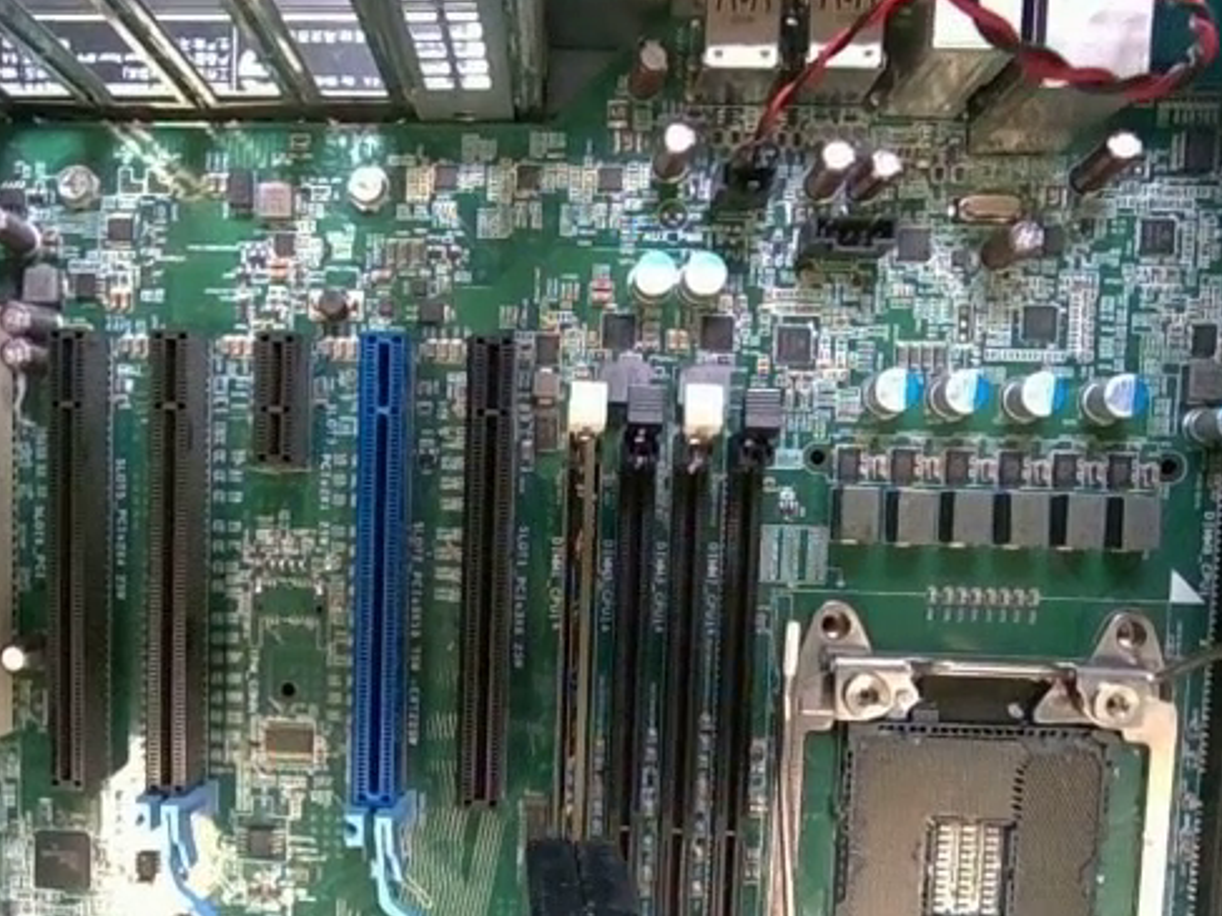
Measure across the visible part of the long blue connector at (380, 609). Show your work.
Real size ≈ 8.9 cm
Edges: (377, 807), (386, 332)
Size in pixels = √((386 − 377)² + (807 − 332)²) = 475 px
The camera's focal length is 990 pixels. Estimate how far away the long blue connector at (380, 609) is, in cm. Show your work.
Distance from the camera = focal length × real size / size in pixels = 990 × 8.9 / 475 = 18.5 cm
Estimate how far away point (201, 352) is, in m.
0.191
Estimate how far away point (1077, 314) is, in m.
0.185
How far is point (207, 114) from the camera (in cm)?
19.1
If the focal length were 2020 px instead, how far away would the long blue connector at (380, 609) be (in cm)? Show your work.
Distance from the camera = focal length × real size / size in pixels = 2020 × 8.9 / 475 = 37.8 cm
